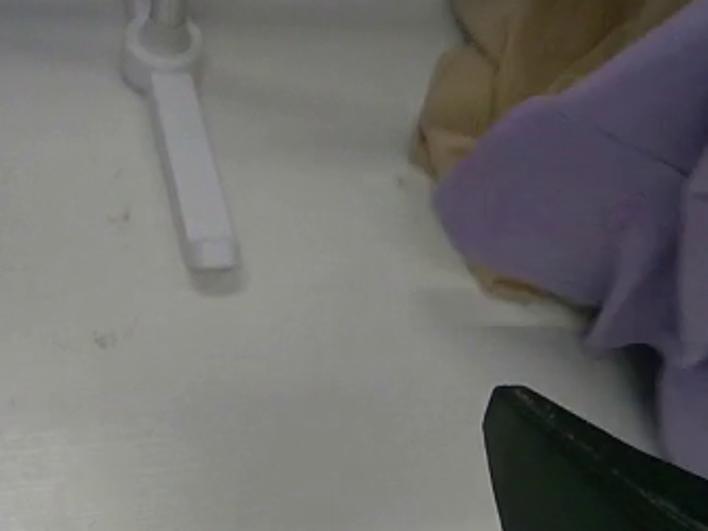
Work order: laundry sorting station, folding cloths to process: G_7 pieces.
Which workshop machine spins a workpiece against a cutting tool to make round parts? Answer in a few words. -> A lathe
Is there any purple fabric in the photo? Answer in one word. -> Yes
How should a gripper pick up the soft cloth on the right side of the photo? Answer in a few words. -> Pinch a fold and lift gently
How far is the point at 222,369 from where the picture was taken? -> around 18.7 in
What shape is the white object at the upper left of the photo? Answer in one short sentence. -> It is a long, narrow bar with a rounded collar at its top end.
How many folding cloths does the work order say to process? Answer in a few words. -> G_7 pieces
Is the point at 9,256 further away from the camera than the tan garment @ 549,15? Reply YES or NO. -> NO
